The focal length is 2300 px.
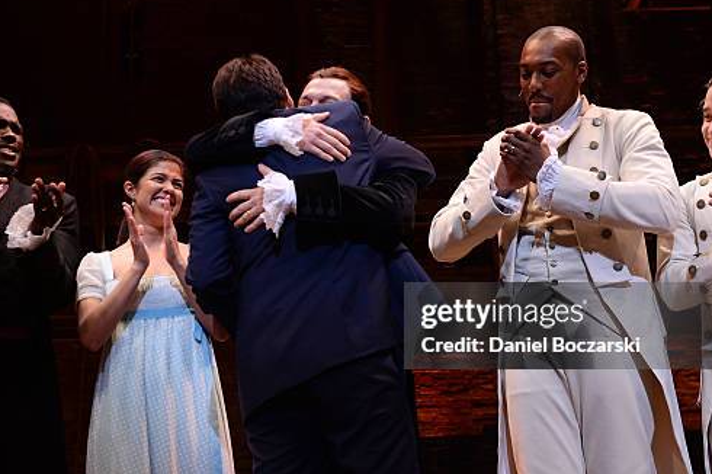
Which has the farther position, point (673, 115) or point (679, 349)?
point (673, 115)

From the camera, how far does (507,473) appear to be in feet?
23.5

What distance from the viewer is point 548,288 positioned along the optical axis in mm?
7053

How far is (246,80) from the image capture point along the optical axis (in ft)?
21.8

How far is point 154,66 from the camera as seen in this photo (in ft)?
59.3

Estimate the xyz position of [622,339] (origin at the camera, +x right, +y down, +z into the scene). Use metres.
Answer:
(0.80, 0.31, 6.95)

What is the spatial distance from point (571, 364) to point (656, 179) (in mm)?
643

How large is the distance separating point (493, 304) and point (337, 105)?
1.07 metres

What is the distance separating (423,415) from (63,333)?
2833mm

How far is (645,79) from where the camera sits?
691 inches

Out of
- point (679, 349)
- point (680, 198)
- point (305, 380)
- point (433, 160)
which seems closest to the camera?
point (305, 380)

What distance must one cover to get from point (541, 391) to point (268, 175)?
1.15 metres

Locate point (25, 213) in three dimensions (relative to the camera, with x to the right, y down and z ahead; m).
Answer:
(-1.19, -0.09, 8.30)

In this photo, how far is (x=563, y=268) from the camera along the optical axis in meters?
7.09

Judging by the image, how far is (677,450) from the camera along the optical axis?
694 cm

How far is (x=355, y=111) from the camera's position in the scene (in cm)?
666

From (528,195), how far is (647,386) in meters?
0.80

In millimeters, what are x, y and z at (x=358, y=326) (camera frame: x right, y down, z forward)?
(6, 241, 6205)

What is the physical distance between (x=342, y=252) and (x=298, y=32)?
10695 mm

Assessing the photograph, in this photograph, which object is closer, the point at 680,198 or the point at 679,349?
the point at 680,198

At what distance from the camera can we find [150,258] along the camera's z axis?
8.77 m

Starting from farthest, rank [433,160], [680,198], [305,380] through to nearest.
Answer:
[433,160], [680,198], [305,380]

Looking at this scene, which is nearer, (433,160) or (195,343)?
(195,343)
